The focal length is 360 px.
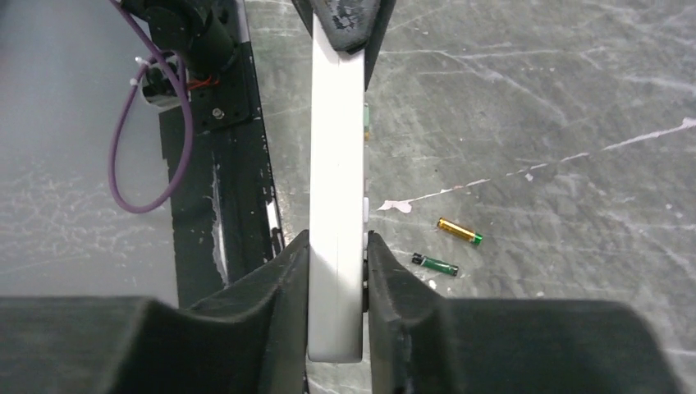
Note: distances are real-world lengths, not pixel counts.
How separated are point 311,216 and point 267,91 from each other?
13.49 inches

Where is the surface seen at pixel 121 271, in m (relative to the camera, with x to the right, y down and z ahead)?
(-0.252, 0.082, 0.381)

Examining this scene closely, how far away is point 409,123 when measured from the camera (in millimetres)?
386

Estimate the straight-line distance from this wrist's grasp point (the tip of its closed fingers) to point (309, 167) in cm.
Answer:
24.8

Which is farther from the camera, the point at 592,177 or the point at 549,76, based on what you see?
the point at 549,76

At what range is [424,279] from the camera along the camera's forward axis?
336 mm

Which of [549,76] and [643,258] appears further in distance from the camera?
[549,76]

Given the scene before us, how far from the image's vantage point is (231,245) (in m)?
0.373

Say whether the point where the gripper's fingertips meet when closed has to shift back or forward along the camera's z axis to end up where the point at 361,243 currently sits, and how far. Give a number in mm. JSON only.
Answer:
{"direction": "back", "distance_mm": 27}

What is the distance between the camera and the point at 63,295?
1.258ft

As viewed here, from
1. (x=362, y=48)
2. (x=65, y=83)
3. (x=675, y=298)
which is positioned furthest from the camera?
(x=65, y=83)

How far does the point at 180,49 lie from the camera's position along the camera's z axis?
0.370m

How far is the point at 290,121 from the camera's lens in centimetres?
41.0

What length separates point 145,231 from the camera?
1.277ft

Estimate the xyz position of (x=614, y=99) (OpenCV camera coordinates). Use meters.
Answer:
(0.266, -0.098, 0.360)

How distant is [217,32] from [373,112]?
0.195 meters

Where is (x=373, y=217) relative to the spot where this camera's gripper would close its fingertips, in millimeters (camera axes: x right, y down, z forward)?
(25, 4, 212)

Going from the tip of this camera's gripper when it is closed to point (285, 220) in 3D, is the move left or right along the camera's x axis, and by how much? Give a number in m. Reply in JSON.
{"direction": "left", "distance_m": 0.067}

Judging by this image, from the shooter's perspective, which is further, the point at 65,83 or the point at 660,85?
the point at 65,83

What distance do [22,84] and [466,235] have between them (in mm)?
614

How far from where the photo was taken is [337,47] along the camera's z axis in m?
0.128

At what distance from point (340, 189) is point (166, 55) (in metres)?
0.424

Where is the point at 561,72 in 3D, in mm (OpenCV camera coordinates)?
(222, -131, 377)

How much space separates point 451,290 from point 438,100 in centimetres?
20.0

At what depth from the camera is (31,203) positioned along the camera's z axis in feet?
1.397

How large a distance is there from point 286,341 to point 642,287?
0.351 metres

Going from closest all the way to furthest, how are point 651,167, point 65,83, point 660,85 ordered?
1. point 651,167
2. point 660,85
3. point 65,83
